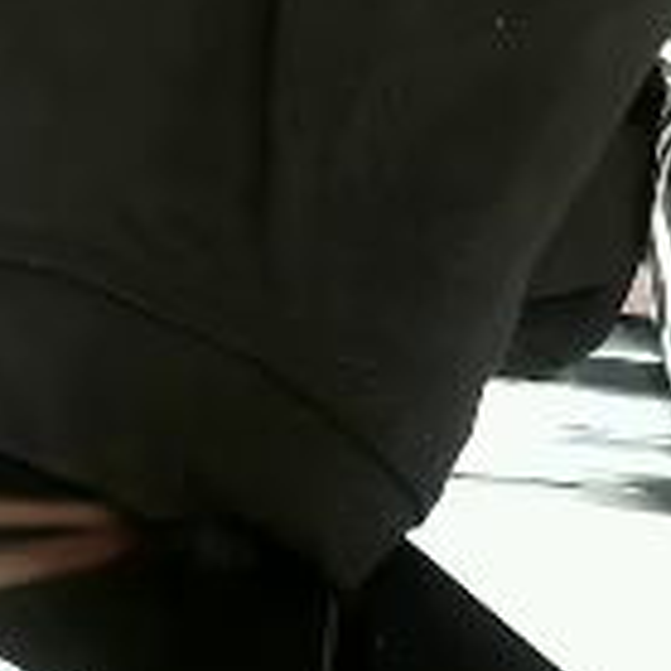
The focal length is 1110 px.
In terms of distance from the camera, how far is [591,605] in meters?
0.416

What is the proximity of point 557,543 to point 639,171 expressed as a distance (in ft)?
0.481

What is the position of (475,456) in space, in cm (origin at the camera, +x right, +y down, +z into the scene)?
(5.1, 4.4, 40.2)

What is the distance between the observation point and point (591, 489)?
404mm

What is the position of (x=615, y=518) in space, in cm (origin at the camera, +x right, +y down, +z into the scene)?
(10.4, 6.8, 40.7)

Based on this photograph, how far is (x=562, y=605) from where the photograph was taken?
16.40 inches

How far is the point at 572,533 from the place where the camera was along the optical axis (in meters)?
0.409

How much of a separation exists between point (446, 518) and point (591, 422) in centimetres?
6.4

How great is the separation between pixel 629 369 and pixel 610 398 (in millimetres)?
12

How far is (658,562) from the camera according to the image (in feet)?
1.347

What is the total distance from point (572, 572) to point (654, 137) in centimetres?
16.8

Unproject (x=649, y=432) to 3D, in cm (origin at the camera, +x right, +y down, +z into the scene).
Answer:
(11.3, 3.5, 39.8)

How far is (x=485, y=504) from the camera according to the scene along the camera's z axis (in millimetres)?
407

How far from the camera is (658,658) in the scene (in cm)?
42.0

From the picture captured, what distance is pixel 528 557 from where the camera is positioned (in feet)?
1.353

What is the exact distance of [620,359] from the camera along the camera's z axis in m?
0.391
